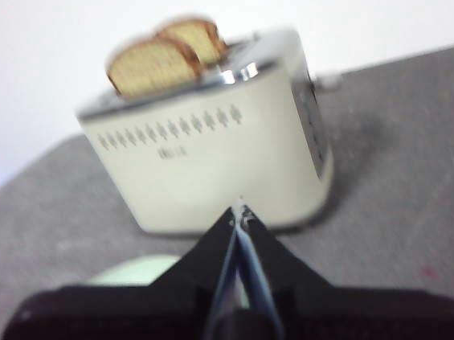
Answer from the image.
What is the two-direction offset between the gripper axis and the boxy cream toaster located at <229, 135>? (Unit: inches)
Go 0.3 in to the left and 1.5 in down.
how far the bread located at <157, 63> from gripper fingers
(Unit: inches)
9.7 in away.
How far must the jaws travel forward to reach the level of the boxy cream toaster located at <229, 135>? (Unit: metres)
0.197 m more.
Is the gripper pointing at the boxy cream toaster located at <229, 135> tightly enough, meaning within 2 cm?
nope
